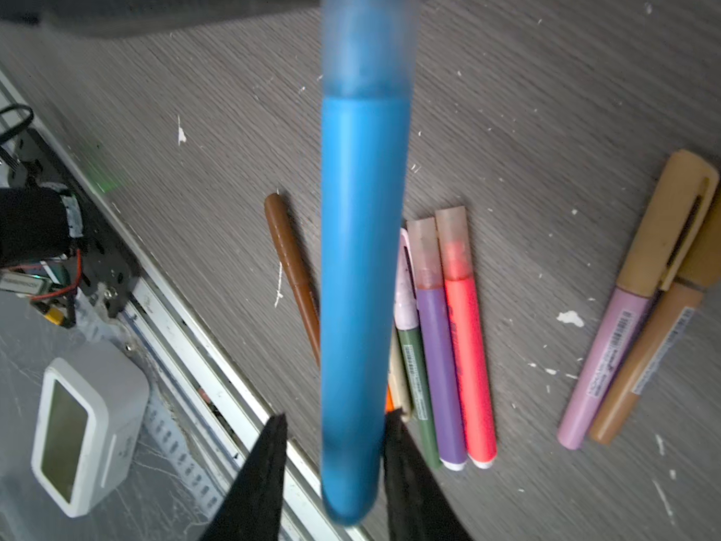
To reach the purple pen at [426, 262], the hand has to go right.
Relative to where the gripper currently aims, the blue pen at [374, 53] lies 0.3 inches right and 3.4 inches up.
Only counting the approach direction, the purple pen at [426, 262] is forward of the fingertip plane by 3.9 inches.
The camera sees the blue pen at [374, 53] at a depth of 2.0 inches.
